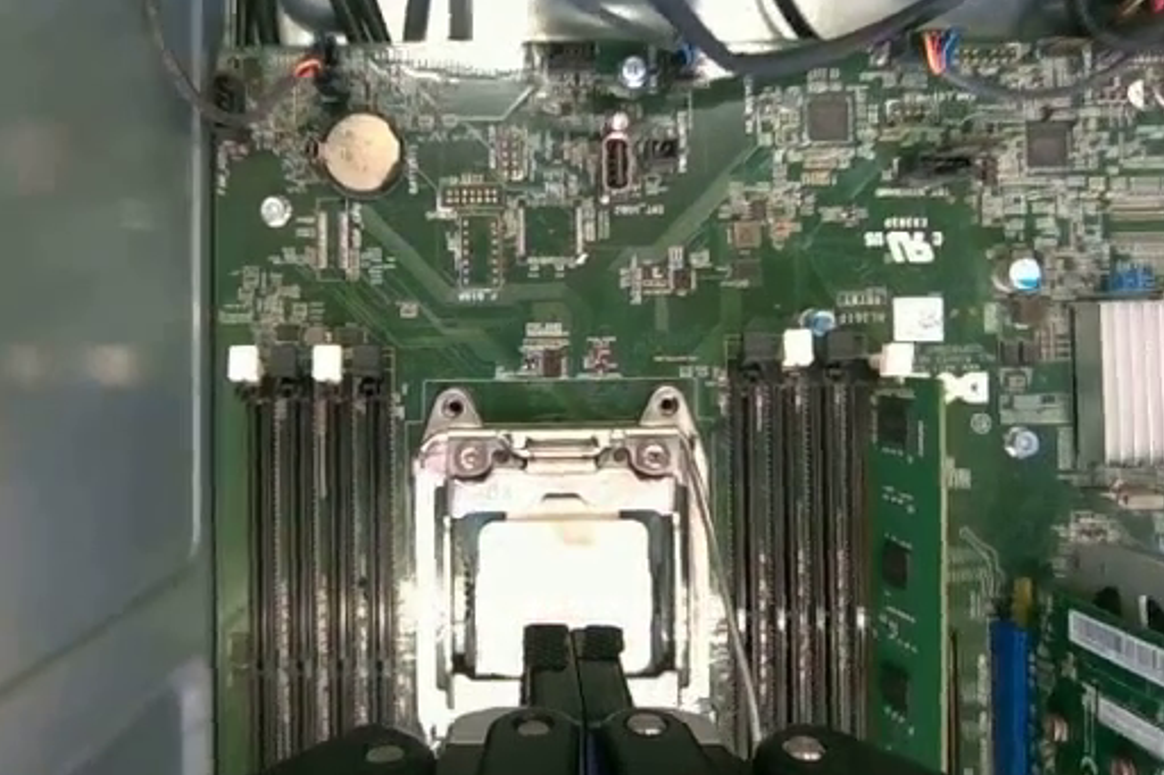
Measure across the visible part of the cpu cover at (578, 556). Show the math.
True size ≈ 7.5 cm
Endpoints: (417, 565), (707, 550)
Size in the image = √((707 − 417)² + (565 − 550)²) = 290 px
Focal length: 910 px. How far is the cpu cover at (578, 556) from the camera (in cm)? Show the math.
Distance from the camera = focal length × true size / size in the image = 910 × 7.5 / 290 = 23.5 cm
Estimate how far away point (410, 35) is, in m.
0.251
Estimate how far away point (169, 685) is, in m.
0.211
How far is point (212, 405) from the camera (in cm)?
23.5
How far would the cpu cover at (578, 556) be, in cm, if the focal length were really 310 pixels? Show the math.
Distance from the camera = focal length × true size / size in the image = 310 × 7.5 / 290 = 8.0 cm
